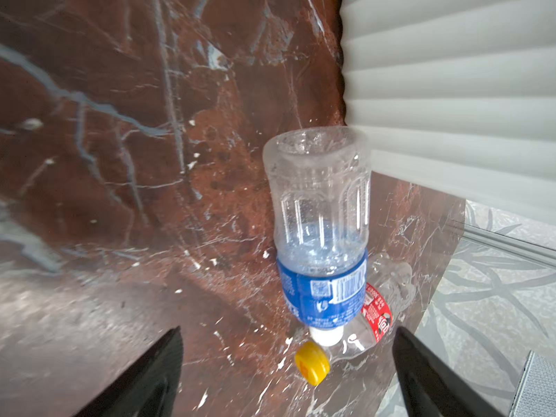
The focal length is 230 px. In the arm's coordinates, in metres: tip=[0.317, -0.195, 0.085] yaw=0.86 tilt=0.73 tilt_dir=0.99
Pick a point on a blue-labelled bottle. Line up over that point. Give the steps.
Blue-labelled bottle: at (318, 231)
Where the gripper would land: (203, 259)
Gap right in the image ≈ 0.044 m
Gap up in the image ≈ 0.024 m
Image right, in the arm's axes = (cos(yaw), sin(yaw)) = (cos(0.86), sin(0.86)) = (0.652, 0.758)
Image up, in the arm's axes = (-sin(yaw), cos(yaw)) = (-0.758, 0.652)
Move = gap right * image right + gap up * image up = 0.044 * (0.652, 0.758) + 0.024 * (-0.758, 0.652) = (0.010, 0.049) m
Goal = tip + move = (0.317, -0.195) + (0.010, 0.049) = (0.327, -0.146) m
Length of the move = sqrt(0.010^2 + 0.049^2) = 0.050 m
Lined up before the move (within 0.02 m)? 0.050 >= 0.02, so no
